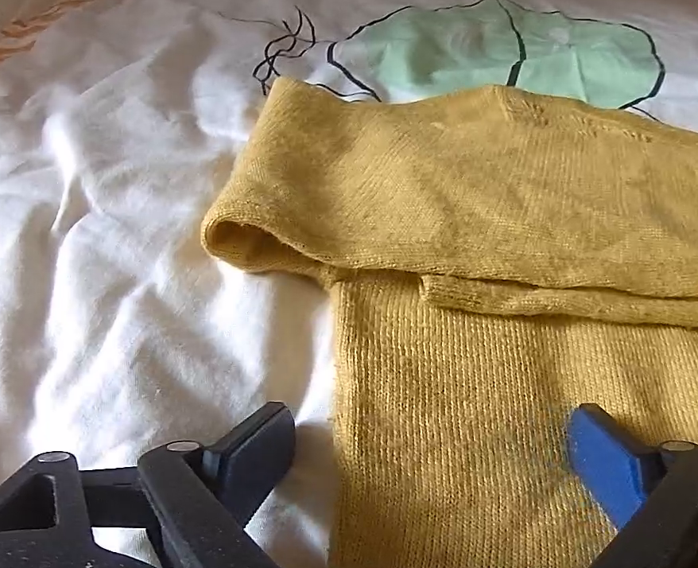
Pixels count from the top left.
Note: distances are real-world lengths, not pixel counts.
<question>Please compute the straight-line distance between the point at (465, 498) and the point at (333, 236).</question>
<answer>96 mm</answer>
<question>Find the depth of the point at (465, 498).</question>
<answer>120 mm</answer>
<question>Which object lies further away from the lens, the point at (237, 272) or the point at (127, 372)?</question>
<answer>the point at (237, 272)</answer>
<question>distance camera the point at (490, 484)</question>
<answer>122 mm</answer>
<question>Depth to the point at (424, 333), please.</question>
<answer>160 mm</answer>
<question>How far from the camera would you say the point at (423, 29) is?</question>
<answer>405 mm</answer>
